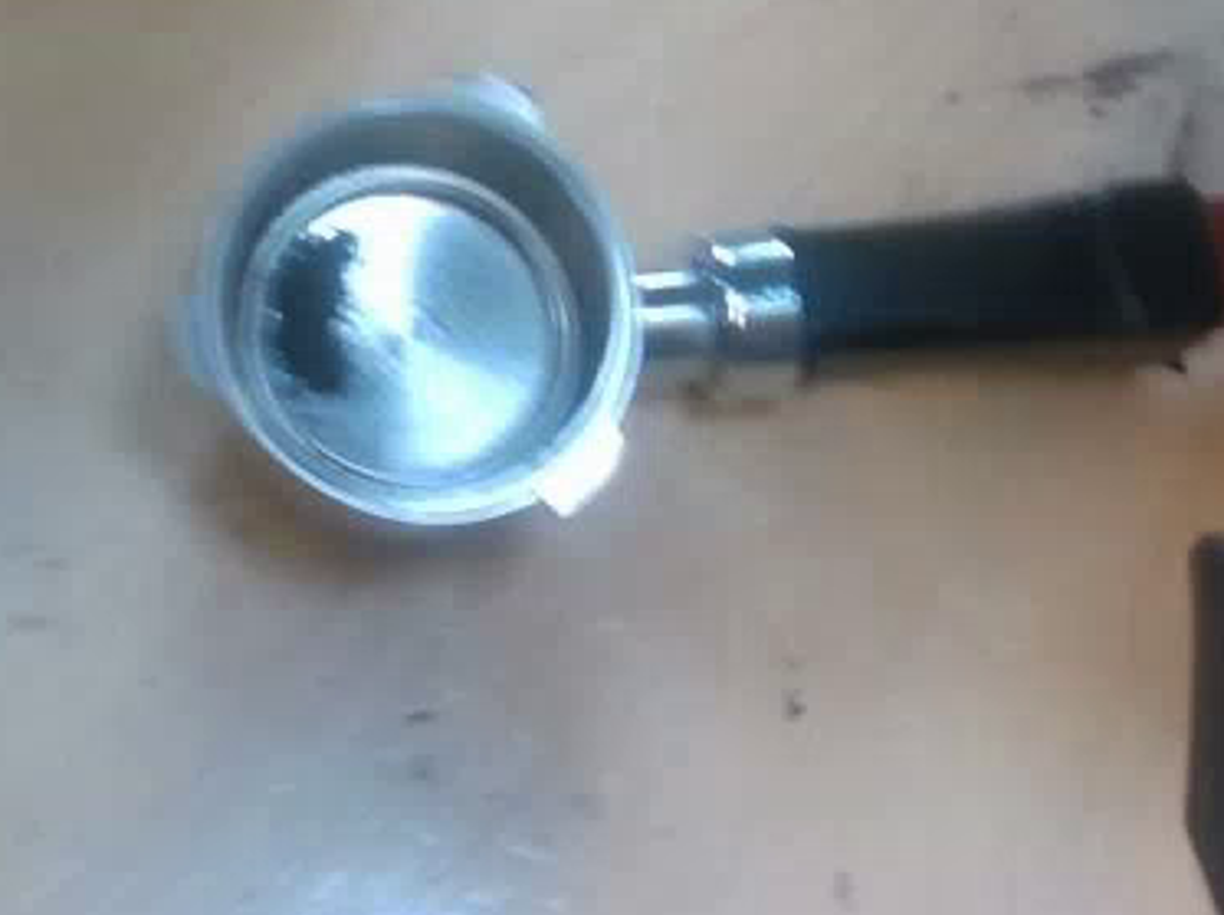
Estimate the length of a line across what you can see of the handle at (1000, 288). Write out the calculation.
Real size ~ 6.5 cm
Endpoints: (802, 315), (1219, 259)
Size in the image = sqrt((1219 - 802)**2 + (315 - 259)**2) = 421 px
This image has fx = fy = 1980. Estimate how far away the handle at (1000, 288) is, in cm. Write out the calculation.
Depth = focal length * real size / size in the image = 1980 * 6.5 / 421 = 30.6 cm
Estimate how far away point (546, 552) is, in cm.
30.0
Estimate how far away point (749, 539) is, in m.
0.31
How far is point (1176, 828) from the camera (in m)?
0.30
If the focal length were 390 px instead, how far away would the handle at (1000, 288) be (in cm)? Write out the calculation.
Depth = focal length * real size / size in the image = 390 * 6.5 / 421 = 6.0 cm
